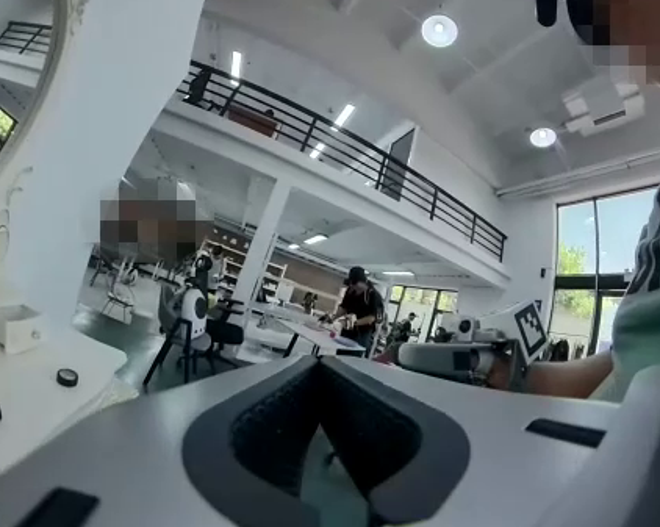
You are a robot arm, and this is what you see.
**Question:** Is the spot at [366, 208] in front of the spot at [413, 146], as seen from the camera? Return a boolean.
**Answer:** True

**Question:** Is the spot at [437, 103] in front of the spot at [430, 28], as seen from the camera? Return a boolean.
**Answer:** False

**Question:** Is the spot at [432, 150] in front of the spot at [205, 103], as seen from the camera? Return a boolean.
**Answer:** False

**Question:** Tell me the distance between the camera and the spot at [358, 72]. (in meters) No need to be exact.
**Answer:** 3.4 m.

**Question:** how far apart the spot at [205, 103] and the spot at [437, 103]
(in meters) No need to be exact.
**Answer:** 4.3 m.

